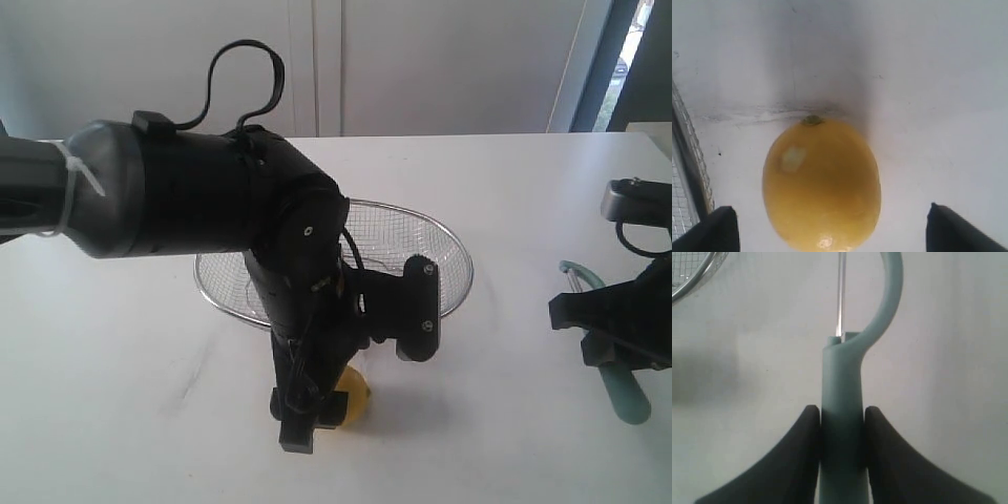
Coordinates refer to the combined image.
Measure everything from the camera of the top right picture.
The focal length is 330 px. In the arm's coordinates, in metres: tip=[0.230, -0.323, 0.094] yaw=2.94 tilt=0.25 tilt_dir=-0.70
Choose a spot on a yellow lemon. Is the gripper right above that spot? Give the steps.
Yellow lemon: at (821, 185)
Spot straight below the gripper: (839, 214)
Gap right in the picture ≈ -0.007 m
Gap up in the picture ≈ 0.011 m
Picture right, in the arm's axes = (cos(yaw), sin(yaw)) = (cos(2.94), sin(2.94)) = (-0.980, 0.200)
Picture up, in the arm's axes = (-sin(yaw), cos(yaw)) = (-0.200, -0.980)
Move = gap right × picture right + gap up × picture up = -0.007 × (-0.980, 0.200) + 0.011 × (-0.200, -0.980) = (0.005, -0.012) m
Goal = tip + move = (0.230, -0.323) + (0.005, -0.012) = (0.235, -0.335) m
Distance to move = √(0.005² + (-0.012)²) = 0.013 m
Lined up (within 0.02 m)? 0.013 < 0.02, so yes
